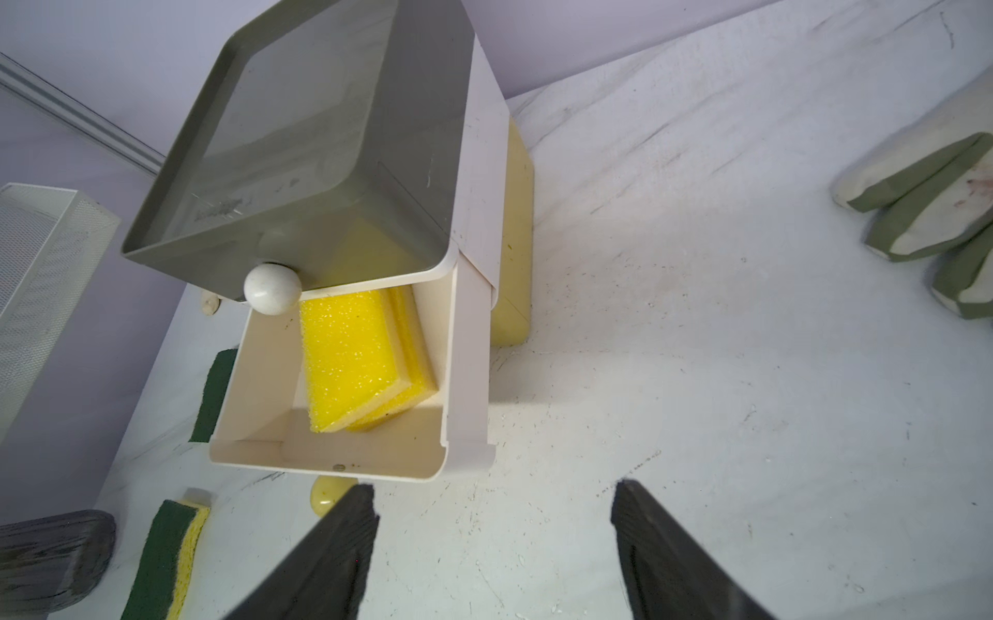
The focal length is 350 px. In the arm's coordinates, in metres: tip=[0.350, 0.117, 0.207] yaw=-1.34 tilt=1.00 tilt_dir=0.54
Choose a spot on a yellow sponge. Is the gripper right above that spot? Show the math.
Yellow sponge: at (422, 388)
Spot straight below the gripper: (605, 496)
Offset right in the image ≈ -0.097 m
Offset up in the image ≈ 0.060 m
Image right, in the arm's axes = (cos(yaw), sin(yaw)) = (cos(-1.34), sin(-1.34)) = (0.229, -0.973)
Image up, in the arm's axes = (-sin(yaw), cos(yaw)) = (0.973, 0.229)
Move = offset right * image right + offset up * image up = -0.097 * (0.229, -0.973) + 0.060 * (0.973, 0.229) = (0.036, 0.108) m
Goal = tip + move = (0.350, 0.117) + (0.036, 0.108) = (0.386, 0.225) m
Distance to move = sqrt(0.036^2 + 0.108^2) = 0.114 m
Lined up (within 0.02 m)? 0.114 >= 0.02, so no
